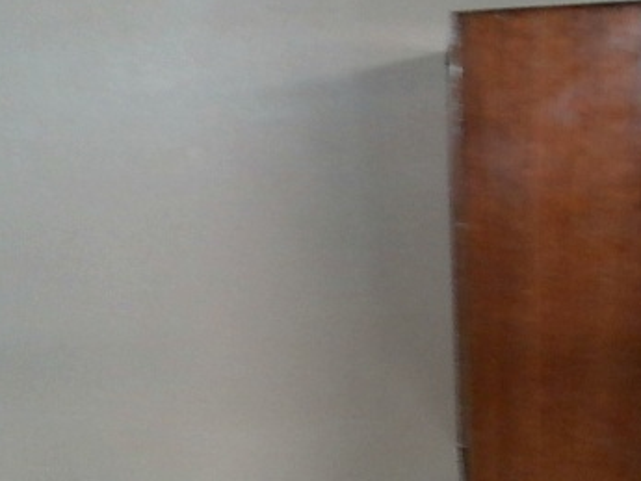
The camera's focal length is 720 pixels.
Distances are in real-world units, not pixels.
[request] Calculate the distance from pixel (56, 71) to pixel (86, 402). Round it.
[reply] Roughly 30 cm.
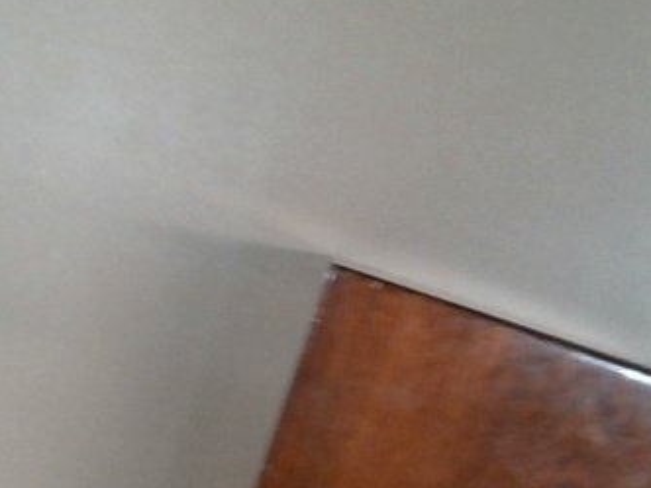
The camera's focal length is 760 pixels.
[request] Calculate the distance from pixel (34, 247) to pixel (287, 212). Round it.
[reply] Roughly 21 cm.
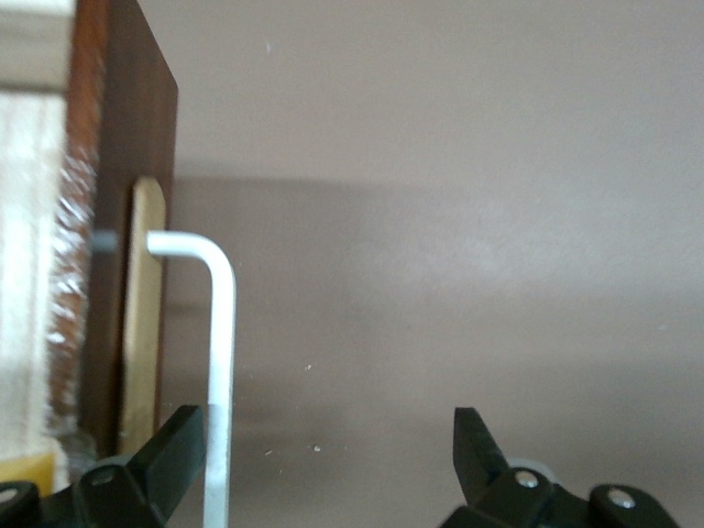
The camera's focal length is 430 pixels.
[request] Calculate the distance from pixel (171, 308) to pixel (67, 287). Round it.
[reply] Roughly 18 cm.
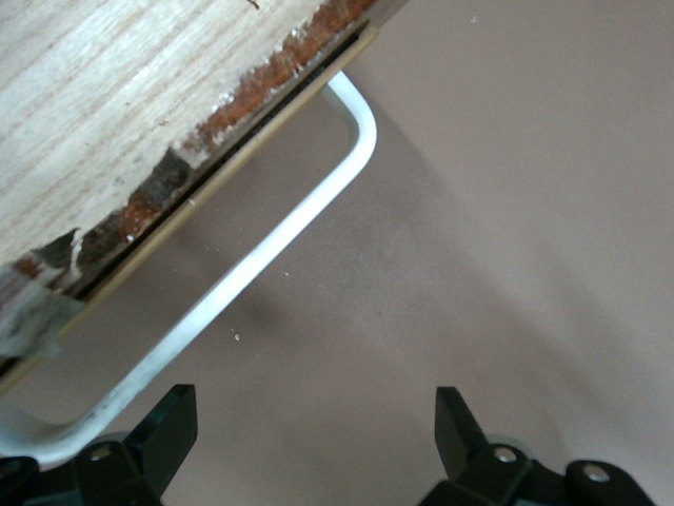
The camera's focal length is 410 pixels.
[request] Calculate the distance from pixel (313, 245) to pixel (595, 337). Round it.
[reply] Roughly 25 cm.
